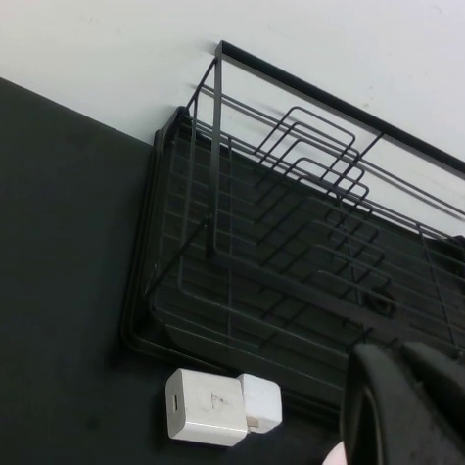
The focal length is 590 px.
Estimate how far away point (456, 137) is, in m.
0.71
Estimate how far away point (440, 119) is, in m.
0.69
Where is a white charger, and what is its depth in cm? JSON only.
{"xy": [212, 408], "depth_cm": 46.0}
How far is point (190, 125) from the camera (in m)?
0.73
